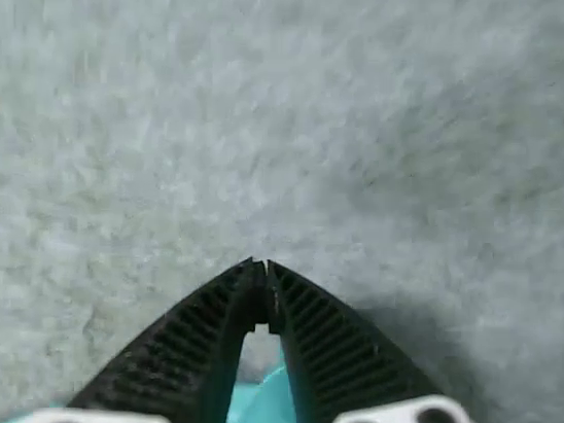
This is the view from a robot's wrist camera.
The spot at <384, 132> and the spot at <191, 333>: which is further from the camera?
The spot at <384, 132>, by depth.
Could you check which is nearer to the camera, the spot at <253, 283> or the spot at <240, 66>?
The spot at <253, 283> is closest.
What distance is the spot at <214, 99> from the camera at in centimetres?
I'd estimate 16.2 cm.
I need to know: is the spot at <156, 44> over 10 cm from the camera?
yes
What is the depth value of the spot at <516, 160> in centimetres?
It's 14.5 cm away.
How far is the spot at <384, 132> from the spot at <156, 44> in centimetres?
8.4 cm
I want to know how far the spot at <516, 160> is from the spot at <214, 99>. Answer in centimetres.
Approximately 10.1 cm.
